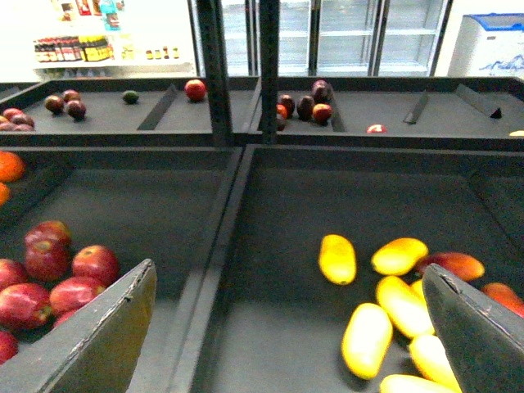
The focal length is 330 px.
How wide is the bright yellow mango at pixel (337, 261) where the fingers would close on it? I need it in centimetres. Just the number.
6.9
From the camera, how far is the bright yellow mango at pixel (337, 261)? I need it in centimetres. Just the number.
60.5
